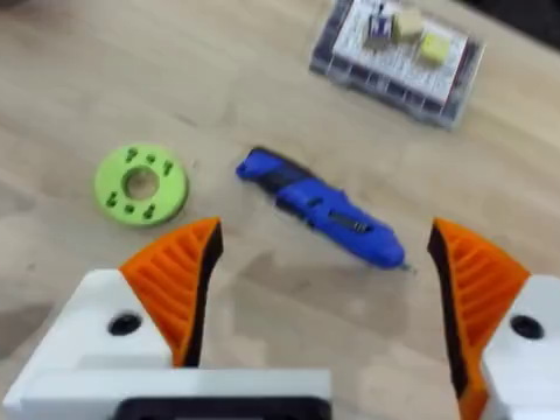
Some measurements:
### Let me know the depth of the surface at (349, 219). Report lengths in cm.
Depth: 44.6 cm.

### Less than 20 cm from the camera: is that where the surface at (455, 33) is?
Nope.

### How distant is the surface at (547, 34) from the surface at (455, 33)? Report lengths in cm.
Close to 147.7 cm.

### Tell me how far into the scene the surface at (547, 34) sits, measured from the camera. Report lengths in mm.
Roughly 1590 mm.

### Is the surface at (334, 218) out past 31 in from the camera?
Nope.

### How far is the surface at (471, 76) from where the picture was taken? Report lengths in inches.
It's roughly 19.8 in from the lens.

